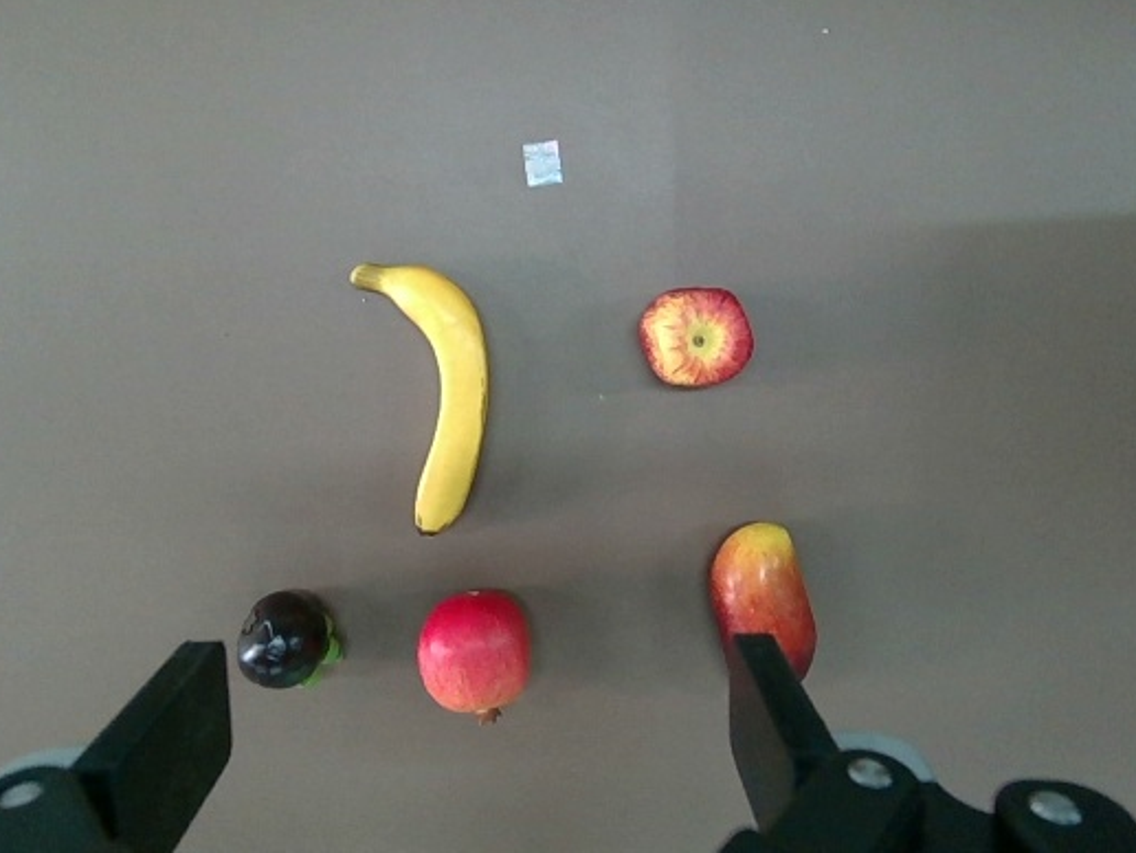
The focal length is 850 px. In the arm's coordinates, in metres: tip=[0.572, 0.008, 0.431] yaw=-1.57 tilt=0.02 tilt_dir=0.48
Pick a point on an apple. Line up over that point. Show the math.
Apple: pixel (697, 339)
Spot straight below the gripper: (530, 378)
Gap right in the image ≈ 0.109 m
Gap up in the image ≈ 0.030 m
Image right, in the arm's axes = (cos(yaw), sin(yaw)) = (cos(-1.57), sin(-1.57)) = (0.001, -1.000)
Image up, in the arm's axes = (-sin(yaw), cos(yaw)) = (1.000, 0.001)
Move = gap right × image right + gap up × image up = 0.109 × (0.001, -1.000) + 0.030 × (1.000, 0.001) = (0.030, -0.109) m
Goal = tip + move = (0.572, 0.008) + (0.030, -0.109) = (0.602, -0.101) m
Length of the move = √(0.030² + (-0.109)²) = 0.113 m
Lined up to begin with (within 0.02 m)? 0.113 ≥ 0.02, so no
